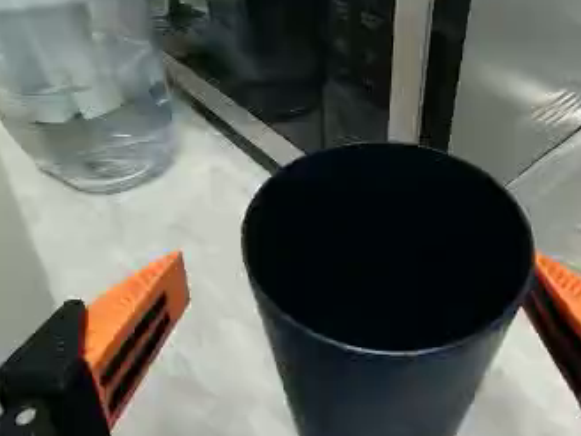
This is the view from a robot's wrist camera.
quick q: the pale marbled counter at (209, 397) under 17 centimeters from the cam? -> No
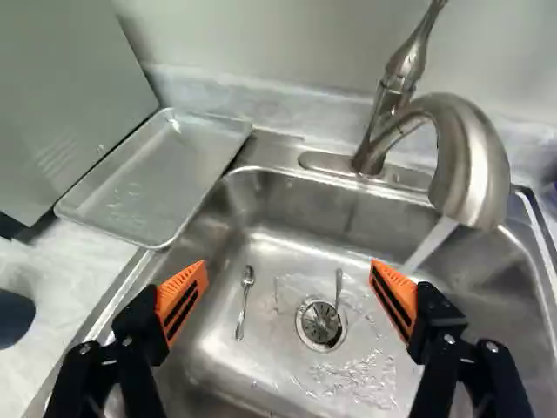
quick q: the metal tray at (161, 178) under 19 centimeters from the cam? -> No
